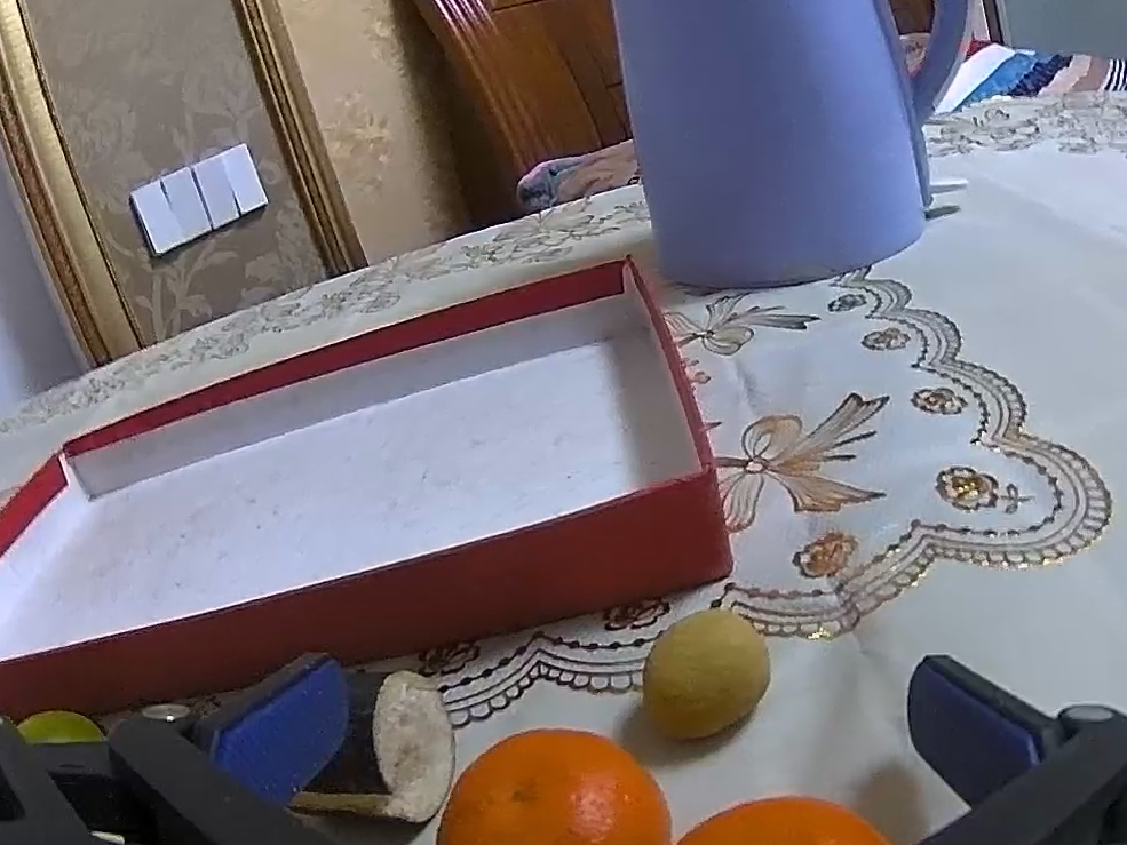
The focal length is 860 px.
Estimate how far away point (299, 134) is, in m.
1.06
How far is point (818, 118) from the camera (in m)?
0.38
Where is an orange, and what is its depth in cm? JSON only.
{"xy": [558, 810], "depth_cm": 13.6}
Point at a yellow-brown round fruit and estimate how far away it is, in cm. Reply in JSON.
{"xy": [711, 666], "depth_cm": 17.5}
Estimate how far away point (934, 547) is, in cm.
21.2
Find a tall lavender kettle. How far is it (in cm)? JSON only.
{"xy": [775, 103], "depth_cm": 37.7}
